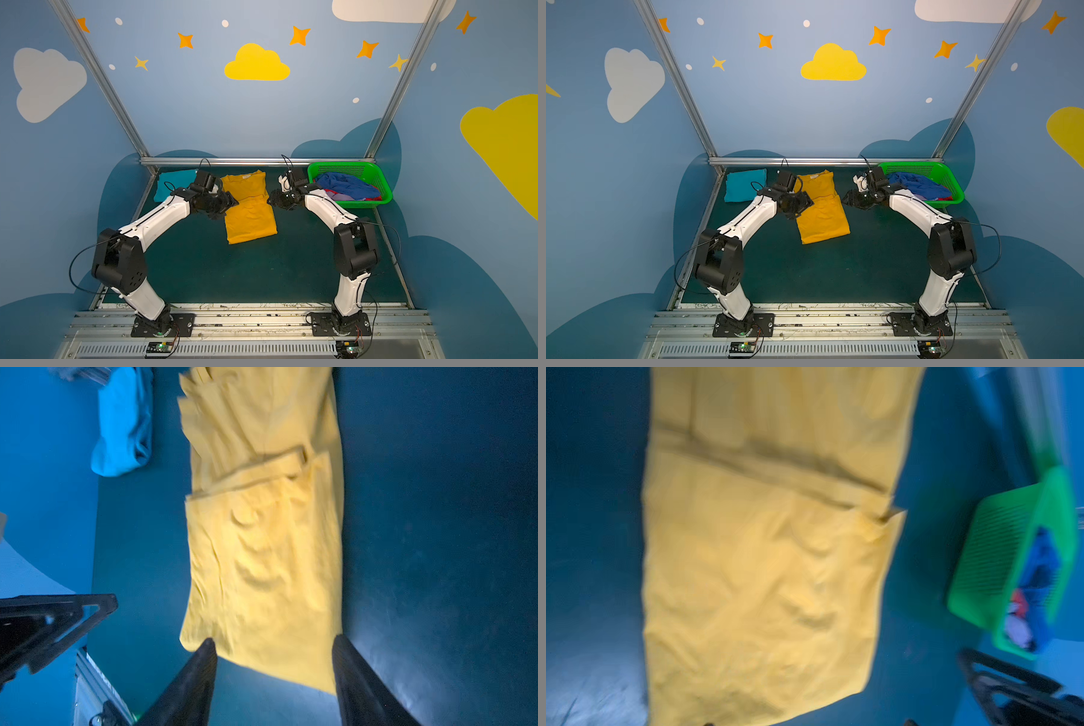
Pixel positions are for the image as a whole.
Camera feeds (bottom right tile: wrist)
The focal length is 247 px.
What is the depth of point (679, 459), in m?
0.162
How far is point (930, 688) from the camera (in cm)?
49.3
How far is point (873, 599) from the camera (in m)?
0.270
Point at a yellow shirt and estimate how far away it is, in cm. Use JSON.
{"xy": [767, 575], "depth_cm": 20.1}
